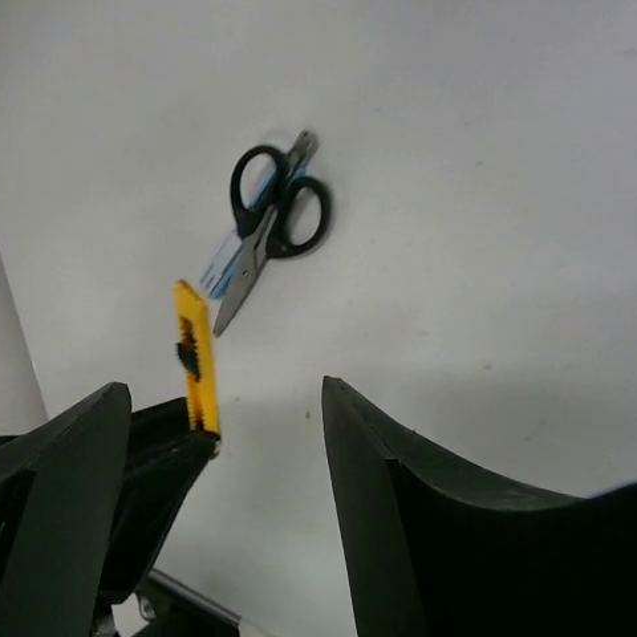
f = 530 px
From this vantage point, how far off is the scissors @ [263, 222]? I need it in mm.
308
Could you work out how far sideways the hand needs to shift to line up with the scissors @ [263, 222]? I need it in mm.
right: 17
